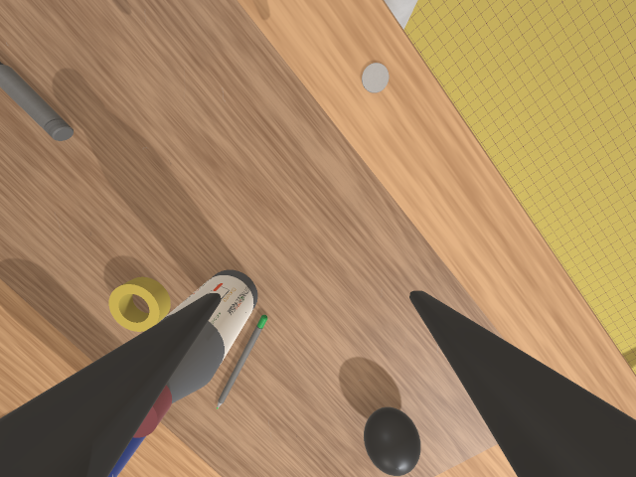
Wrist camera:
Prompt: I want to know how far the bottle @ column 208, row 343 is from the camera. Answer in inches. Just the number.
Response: 7.1

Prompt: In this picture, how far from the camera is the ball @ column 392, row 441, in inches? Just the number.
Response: 10.1

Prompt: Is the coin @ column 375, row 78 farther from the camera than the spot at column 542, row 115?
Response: No.

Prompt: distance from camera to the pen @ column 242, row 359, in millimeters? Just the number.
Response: 292

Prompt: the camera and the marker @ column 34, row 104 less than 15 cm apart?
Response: No.

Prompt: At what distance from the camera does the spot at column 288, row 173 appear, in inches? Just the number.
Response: 9.8

